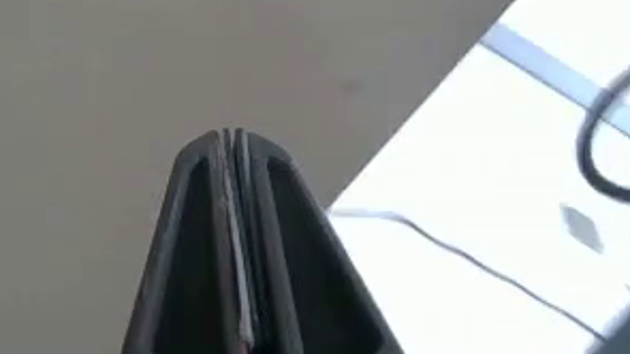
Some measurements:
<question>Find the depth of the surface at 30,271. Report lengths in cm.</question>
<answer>~53.2 centimeters</answer>
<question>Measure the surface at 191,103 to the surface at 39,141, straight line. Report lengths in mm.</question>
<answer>~111 millimeters</answer>
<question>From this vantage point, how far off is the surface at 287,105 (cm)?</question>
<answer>~45.4 centimeters</answer>
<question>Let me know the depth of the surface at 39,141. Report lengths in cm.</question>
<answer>~45.3 centimeters</answer>
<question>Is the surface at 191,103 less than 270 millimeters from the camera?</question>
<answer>no</answer>
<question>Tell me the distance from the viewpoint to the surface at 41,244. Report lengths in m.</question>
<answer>~0.514 meters</answer>
